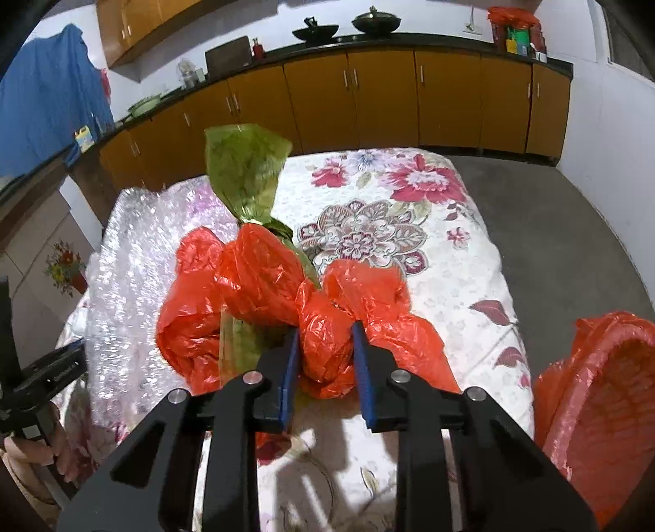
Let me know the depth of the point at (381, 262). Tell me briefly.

Estimated at 208 mm.

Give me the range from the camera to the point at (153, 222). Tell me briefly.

Around 170 mm.

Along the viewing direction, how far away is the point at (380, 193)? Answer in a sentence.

I'd say 282 mm.

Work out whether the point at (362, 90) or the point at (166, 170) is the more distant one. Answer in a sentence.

The farther one is the point at (166, 170).

